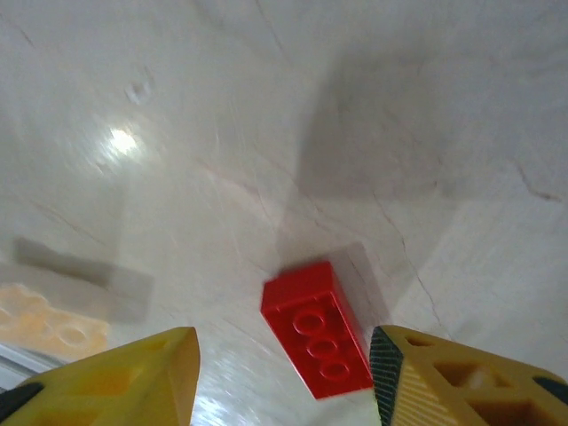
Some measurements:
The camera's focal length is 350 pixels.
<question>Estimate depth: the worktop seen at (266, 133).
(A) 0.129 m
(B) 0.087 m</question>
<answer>(A) 0.129 m</answer>
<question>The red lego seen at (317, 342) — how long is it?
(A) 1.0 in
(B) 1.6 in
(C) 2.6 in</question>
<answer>(C) 2.6 in</answer>
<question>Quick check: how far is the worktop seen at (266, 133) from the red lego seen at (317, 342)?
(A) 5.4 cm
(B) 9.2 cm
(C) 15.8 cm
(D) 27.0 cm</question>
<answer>(B) 9.2 cm</answer>
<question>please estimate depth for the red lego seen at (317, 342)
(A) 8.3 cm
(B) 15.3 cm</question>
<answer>(B) 15.3 cm</answer>
